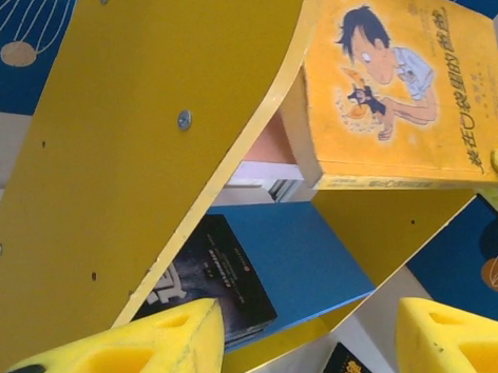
Prompt: how much further forward from the jaw tips to the book at x=397, y=102
Response: 0.184 meters forward.

Prompt: Side offset from my fingertips to the book at x=397, y=102?
Response: Estimate: 0.057 meters right.

